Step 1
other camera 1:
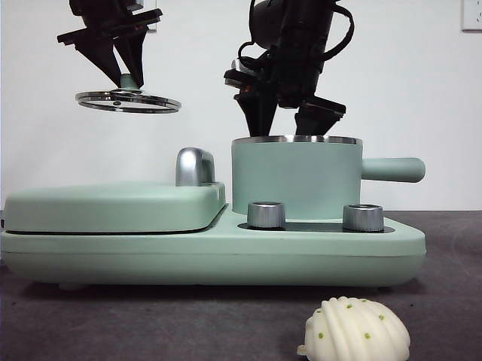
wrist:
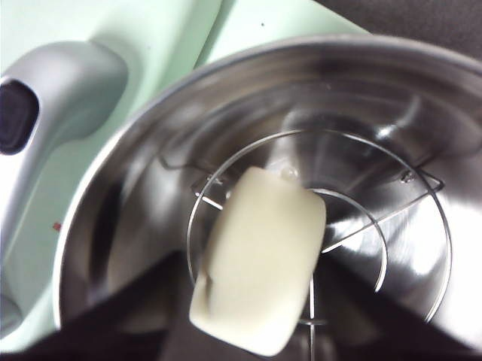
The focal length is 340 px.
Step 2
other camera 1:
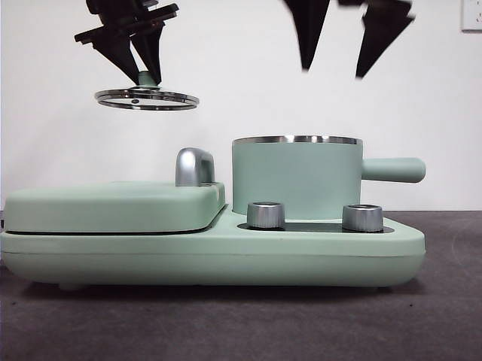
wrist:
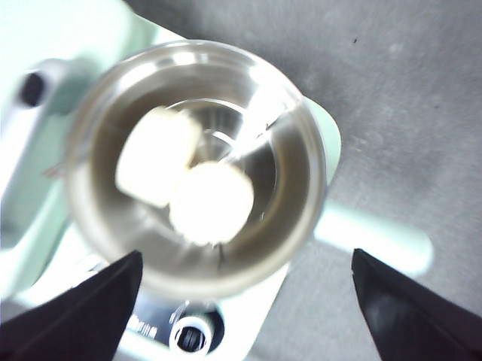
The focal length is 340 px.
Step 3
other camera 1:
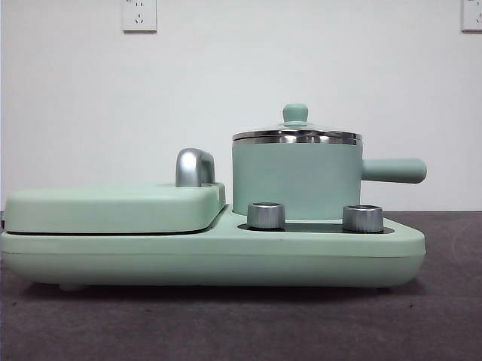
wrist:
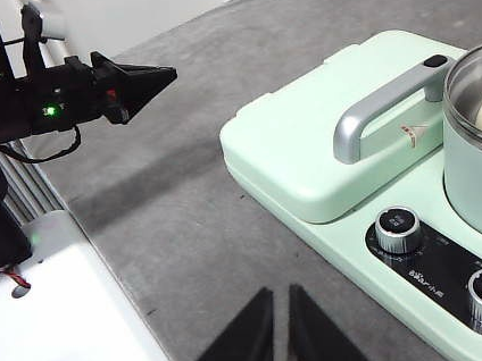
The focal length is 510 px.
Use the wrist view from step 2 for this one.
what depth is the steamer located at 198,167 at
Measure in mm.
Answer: 212 mm.
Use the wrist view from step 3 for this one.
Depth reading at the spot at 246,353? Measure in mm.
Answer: 89 mm.
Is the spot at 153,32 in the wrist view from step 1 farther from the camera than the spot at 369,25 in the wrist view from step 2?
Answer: No.
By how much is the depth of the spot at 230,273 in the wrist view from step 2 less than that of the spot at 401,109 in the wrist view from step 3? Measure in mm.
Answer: 236 mm.
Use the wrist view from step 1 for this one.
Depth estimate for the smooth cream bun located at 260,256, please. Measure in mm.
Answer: 104 mm.
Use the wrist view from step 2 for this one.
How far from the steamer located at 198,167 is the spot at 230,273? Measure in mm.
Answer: 68 mm.
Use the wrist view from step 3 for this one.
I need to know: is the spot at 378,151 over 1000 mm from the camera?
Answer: No.
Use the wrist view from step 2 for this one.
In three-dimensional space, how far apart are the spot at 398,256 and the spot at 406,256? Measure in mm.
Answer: 5 mm.
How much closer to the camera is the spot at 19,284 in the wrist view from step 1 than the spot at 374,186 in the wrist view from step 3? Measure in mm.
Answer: 276 mm.
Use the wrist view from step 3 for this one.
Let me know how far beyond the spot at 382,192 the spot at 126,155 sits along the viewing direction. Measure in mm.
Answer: 243 mm.
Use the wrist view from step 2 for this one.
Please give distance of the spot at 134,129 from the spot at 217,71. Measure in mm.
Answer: 61 mm.
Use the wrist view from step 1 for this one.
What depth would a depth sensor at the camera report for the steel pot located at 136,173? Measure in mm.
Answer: 103 mm.
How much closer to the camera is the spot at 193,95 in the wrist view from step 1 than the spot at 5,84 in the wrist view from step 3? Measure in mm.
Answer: 361 mm.
